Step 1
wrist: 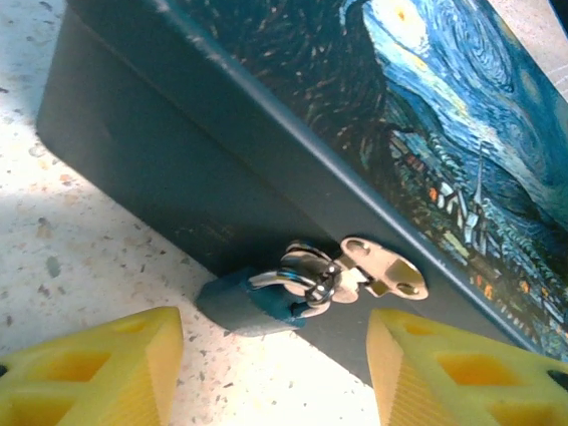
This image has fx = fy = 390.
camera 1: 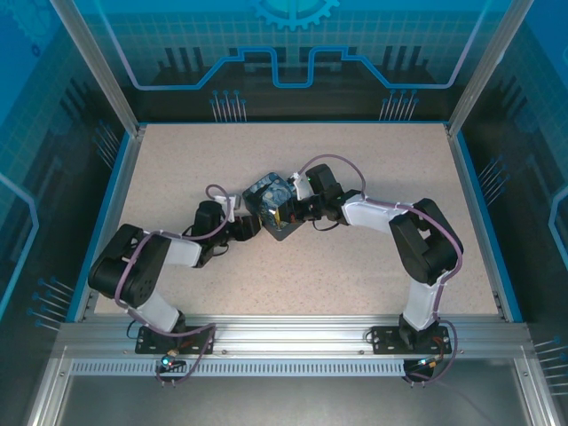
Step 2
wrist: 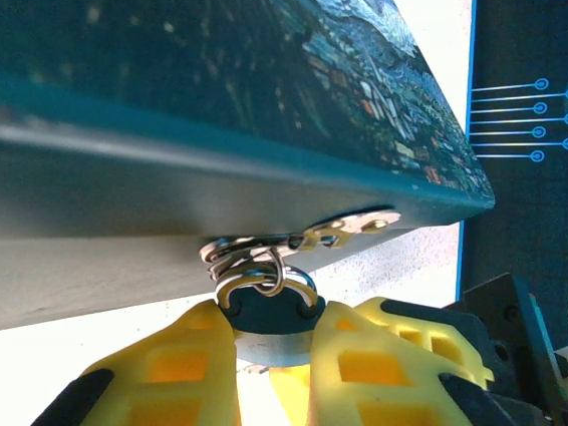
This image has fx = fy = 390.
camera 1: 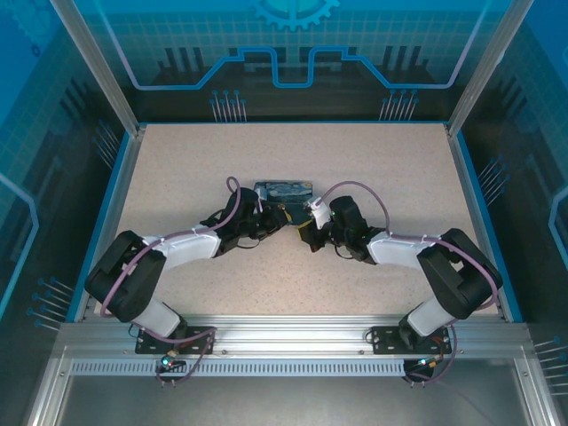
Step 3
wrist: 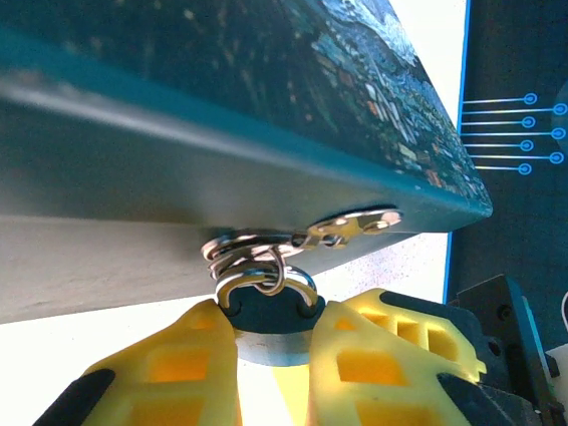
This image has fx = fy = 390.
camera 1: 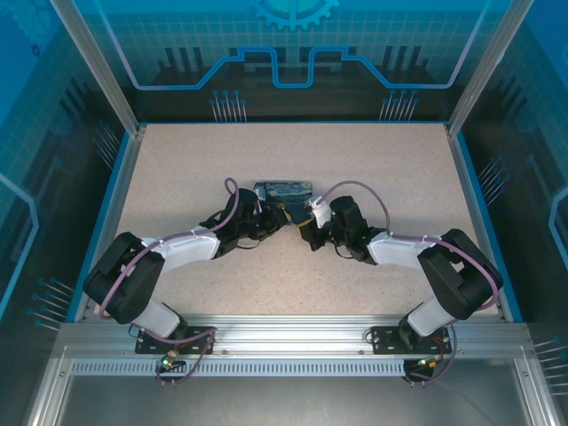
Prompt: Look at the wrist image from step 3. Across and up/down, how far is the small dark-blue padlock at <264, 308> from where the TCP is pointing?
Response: 0.1 in left, 0.4 in up.

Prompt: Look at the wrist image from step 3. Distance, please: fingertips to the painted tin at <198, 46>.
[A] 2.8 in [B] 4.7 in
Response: A

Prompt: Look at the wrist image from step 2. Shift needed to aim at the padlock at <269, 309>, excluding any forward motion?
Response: 0.0 in left, 0.4 in up.

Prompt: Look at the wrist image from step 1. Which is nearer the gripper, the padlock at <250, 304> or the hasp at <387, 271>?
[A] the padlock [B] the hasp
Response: A

